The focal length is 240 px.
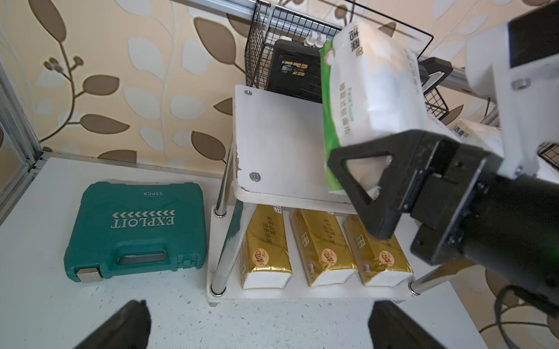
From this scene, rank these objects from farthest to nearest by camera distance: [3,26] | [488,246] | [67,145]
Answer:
[67,145], [3,26], [488,246]

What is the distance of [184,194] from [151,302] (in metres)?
0.22

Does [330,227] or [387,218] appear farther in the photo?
[330,227]

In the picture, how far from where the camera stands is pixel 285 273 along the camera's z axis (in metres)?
0.41

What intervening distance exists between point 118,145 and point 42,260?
0.29 meters

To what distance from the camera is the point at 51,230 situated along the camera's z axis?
1.441ft

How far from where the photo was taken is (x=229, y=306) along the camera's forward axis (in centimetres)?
46.6

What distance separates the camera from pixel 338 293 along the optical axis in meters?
0.50

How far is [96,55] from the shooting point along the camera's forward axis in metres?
0.45

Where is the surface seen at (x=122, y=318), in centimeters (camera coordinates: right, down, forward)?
(-5.4, 4.6, 7.5)

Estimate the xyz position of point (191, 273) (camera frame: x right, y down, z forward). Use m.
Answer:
(-0.190, 0.197, 0.481)

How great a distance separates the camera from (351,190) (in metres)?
0.18

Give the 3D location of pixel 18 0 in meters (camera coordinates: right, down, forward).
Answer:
(-0.447, -0.280, 0.371)

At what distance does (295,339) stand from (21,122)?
752 millimetres

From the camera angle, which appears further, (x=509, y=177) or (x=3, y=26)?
(x=3, y=26)

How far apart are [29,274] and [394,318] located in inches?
23.08

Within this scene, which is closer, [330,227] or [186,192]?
[330,227]

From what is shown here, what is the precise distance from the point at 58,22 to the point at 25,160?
0.35 metres

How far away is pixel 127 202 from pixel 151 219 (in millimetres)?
66

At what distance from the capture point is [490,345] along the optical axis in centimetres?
66.2

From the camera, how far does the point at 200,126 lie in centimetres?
59.2

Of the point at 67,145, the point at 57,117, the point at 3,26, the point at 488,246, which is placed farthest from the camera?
the point at 67,145

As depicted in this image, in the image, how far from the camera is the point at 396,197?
15.3 centimetres
